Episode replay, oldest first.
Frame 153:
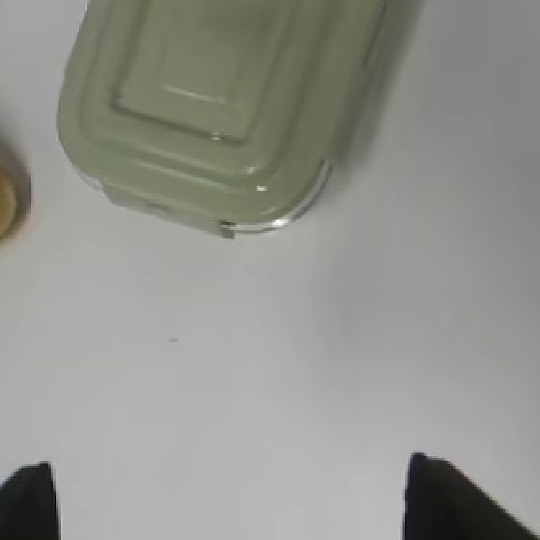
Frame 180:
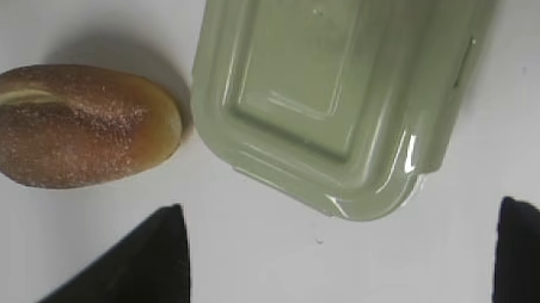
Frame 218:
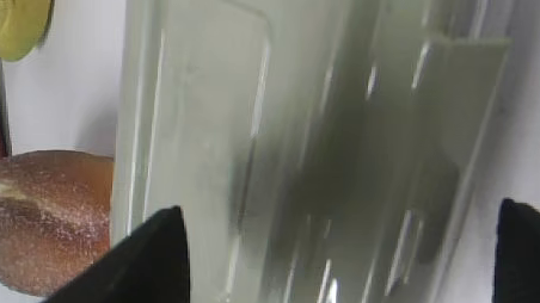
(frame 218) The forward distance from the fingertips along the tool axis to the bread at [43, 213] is 11 cm.
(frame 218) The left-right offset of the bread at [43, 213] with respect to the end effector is 12 cm to the left.
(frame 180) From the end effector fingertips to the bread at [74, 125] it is 20 cm.
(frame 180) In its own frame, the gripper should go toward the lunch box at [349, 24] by 1 cm to the right and 2 cm up.
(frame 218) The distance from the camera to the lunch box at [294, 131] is 11 cm.
